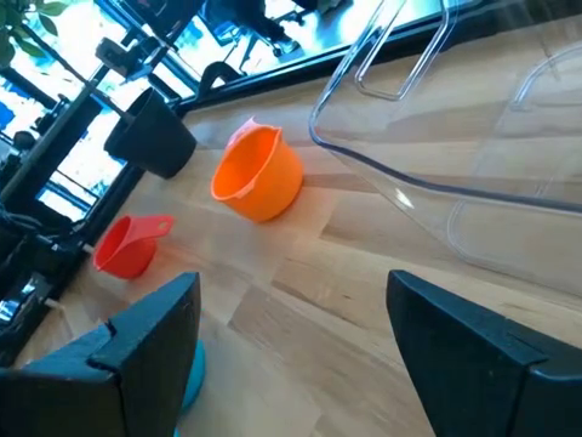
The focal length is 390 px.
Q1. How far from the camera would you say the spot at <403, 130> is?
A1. 30.5 centimeters

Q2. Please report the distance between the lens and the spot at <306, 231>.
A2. 31.2 centimeters

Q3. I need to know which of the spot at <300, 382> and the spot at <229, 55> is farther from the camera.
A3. the spot at <229, 55>

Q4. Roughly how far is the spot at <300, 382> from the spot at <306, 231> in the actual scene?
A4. 11.7 centimeters

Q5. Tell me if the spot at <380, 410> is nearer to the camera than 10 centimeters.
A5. no

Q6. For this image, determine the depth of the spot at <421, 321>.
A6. 8.9 centimeters

